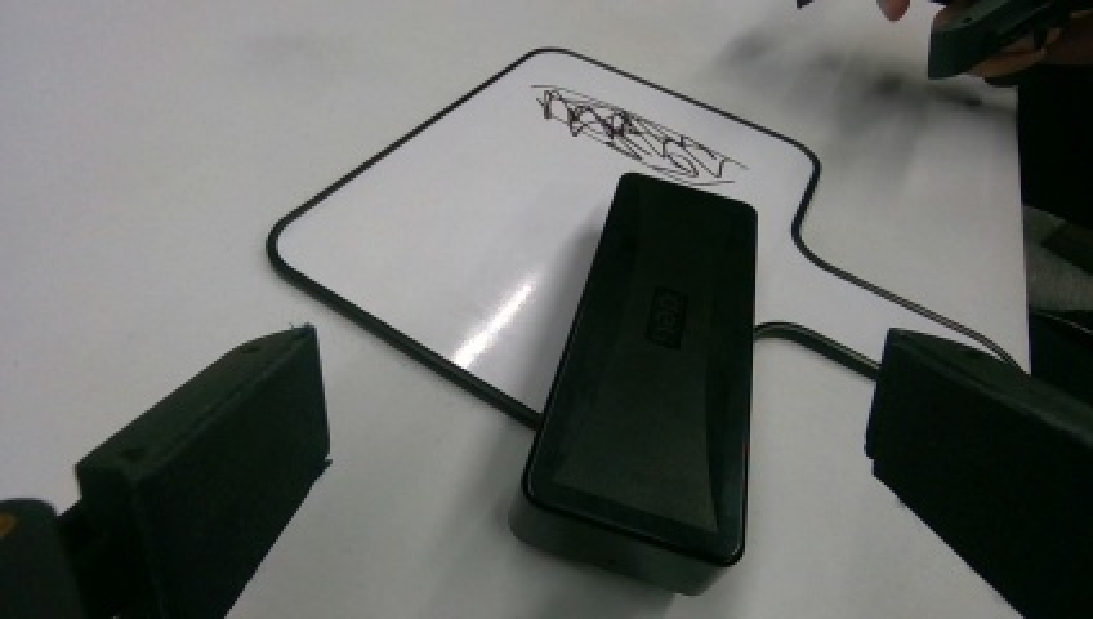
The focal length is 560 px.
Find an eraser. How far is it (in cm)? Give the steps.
Pixel: (653, 375)
Edge pixels: (571, 337), (749, 389)
Apparent size = √((749 − 571)² + (389 − 337)²) = 185 px
True size ≈ 4.7 cm
Depth = focal length × true size ÷ apparent size = 560 × 4.7 ÷ 185 = 14.2 cm
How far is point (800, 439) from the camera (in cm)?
16.8
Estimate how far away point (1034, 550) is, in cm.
6.4
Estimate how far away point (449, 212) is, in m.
0.212
